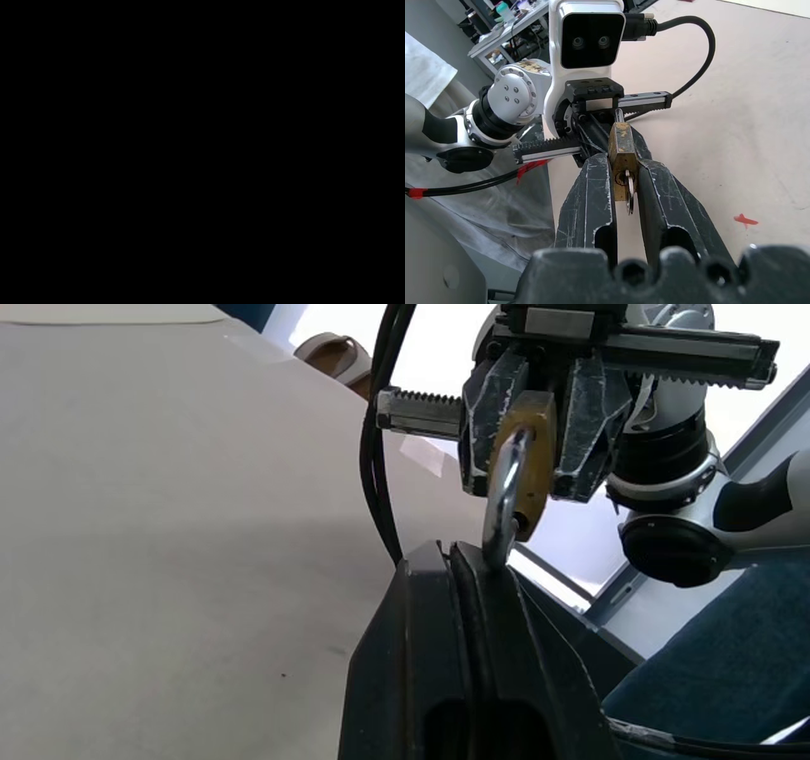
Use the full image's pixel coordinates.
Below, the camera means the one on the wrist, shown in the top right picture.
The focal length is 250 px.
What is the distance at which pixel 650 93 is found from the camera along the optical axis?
7.32 inches

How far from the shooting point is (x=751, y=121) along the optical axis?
23.9cm

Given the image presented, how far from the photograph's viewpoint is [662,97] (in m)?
0.186

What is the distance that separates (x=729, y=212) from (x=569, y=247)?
0.174 meters

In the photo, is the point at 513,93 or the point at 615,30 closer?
the point at 615,30

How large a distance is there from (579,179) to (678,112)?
24.5 centimetres

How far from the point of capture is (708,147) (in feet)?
0.803

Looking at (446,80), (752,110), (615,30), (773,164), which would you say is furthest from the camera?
(446,80)

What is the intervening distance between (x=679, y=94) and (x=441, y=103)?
59.4 centimetres

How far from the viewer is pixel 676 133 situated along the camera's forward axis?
279 millimetres

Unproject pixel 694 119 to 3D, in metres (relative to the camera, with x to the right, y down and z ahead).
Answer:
(0.100, -0.034, 0.278)

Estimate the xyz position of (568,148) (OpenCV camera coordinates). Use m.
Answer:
(-0.025, -0.001, 0.176)

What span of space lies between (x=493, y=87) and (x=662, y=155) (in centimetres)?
19.5

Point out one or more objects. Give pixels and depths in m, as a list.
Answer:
- brass padlock [620,146]: 0.090 m
- small silvery key [628,191]: 0.089 m

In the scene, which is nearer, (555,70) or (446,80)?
(555,70)

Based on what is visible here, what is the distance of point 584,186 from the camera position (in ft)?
0.240

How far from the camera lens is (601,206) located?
6.5 centimetres

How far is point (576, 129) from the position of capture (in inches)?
6.67
